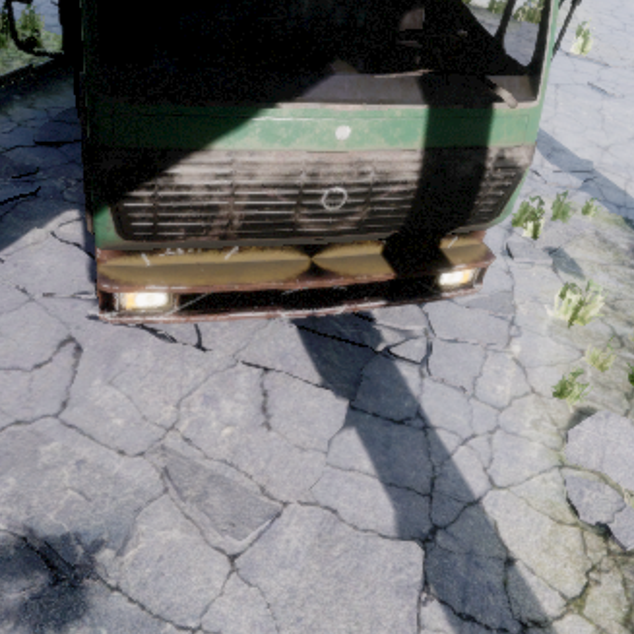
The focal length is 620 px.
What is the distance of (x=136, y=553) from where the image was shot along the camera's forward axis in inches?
158

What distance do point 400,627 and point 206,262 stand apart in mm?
2522

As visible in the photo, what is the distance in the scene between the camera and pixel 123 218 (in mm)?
3533

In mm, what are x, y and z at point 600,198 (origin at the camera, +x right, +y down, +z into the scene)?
(3531, -1524, 7932)

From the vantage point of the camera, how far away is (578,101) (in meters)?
11.3

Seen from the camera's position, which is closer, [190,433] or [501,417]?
[190,433]

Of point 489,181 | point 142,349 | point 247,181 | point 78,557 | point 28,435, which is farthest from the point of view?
point 142,349

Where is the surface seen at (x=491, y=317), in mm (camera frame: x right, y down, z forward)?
(1701, -32, 6290)

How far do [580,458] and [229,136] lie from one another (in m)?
3.79

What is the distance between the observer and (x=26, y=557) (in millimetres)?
3876

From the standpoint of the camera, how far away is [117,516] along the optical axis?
13.5ft

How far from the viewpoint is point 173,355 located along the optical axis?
16.9 feet

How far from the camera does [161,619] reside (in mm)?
3787

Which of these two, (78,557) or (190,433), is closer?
(78,557)

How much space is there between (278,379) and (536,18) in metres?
13.7

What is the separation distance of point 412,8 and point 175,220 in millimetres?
2710

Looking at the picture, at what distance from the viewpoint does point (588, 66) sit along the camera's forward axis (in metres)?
13.0

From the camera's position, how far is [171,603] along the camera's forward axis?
12.7 ft

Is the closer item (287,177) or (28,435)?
(287,177)

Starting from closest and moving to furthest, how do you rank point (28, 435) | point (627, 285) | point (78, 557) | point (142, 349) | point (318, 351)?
point (78, 557), point (28, 435), point (142, 349), point (318, 351), point (627, 285)

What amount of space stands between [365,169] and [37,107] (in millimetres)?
6182

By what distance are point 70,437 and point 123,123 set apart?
243 cm

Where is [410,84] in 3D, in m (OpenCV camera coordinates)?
(0.57, -1.44, 3.74)
